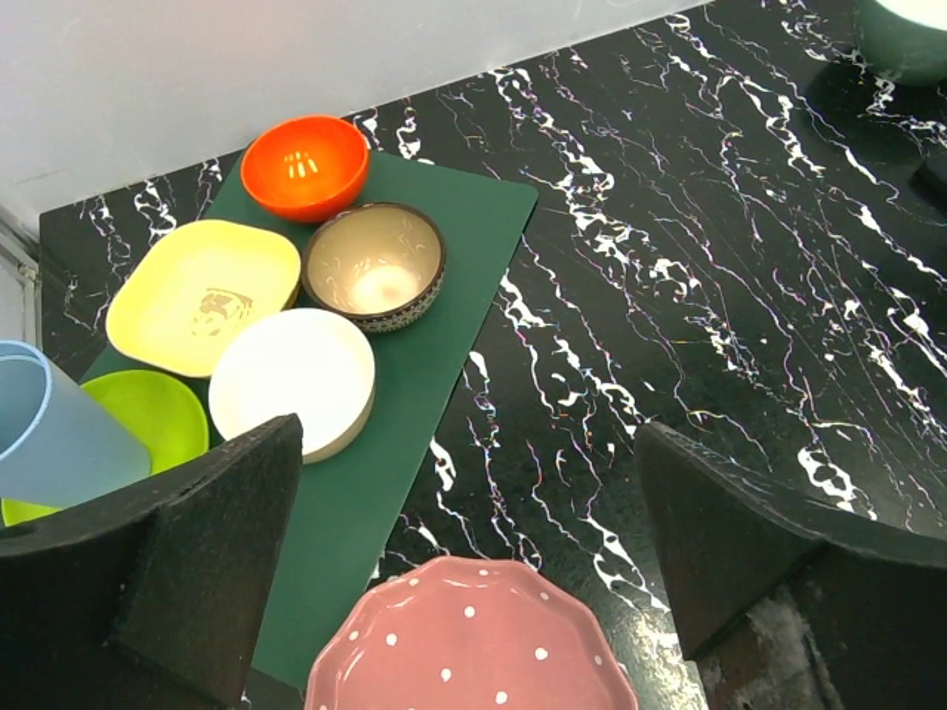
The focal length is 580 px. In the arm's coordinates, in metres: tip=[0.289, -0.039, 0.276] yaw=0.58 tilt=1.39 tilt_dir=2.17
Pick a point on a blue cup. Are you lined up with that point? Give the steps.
Blue cup: at (45, 437)
Where the gripper would land if it went straight down: (501, 589)
Offset right in the picture ≈ -0.252 m
Offset up in the picture ≈ 0.065 m
Picture right, in the arm's axes = (cos(yaw), sin(yaw)) = (cos(0.58), sin(0.58)) = (0.836, 0.548)
Picture up, in the arm's axes = (-sin(yaw), cos(yaw)) = (-0.548, 0.836)
Move = offset right · picture right + offset up · picture up = -0.252 · (0.836, 0.548) + 0.065 · (-0.548, 0.836) = (-0.246, -0.084) m
Goal = tip + move = (0.289, -0.039) + (-0.246, -0.084) = (0.043, -0.123) m
Length of the move = √((-0.246)² + (-0.084)²) = 0.260 m
Lined up (within 0.02 m)? 0.260 ≥ 0.02, so no
